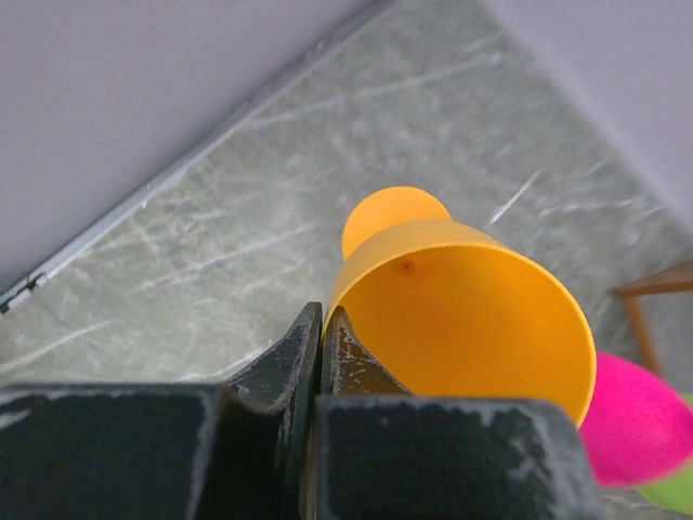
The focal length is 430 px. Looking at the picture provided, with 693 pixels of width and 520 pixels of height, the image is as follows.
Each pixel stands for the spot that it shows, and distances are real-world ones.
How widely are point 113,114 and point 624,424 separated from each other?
0.385 m

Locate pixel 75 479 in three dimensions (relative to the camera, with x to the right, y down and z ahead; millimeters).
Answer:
(-19, 15, 30)

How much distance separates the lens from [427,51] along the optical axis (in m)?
0.536

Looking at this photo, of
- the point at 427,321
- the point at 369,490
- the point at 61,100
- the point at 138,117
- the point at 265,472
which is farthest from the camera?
the point at 138,117

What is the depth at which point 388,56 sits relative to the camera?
519 millimetres

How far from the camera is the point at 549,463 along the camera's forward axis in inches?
1.20

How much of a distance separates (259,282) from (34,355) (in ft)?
0.683

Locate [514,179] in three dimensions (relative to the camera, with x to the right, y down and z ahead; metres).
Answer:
(0.216, -0.106, 0.538)

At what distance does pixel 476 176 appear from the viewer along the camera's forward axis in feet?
1.719

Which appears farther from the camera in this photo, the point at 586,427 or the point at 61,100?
the point at 61,100

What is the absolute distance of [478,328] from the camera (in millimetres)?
188

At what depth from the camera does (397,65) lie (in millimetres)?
521

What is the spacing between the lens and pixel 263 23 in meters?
0.377

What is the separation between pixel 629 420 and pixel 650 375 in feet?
0.102

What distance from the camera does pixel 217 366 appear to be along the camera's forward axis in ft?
1.345

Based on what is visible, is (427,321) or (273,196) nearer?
(427,321)

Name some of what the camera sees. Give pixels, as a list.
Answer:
- glass (466, 315)

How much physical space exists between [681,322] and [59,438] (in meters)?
0.724
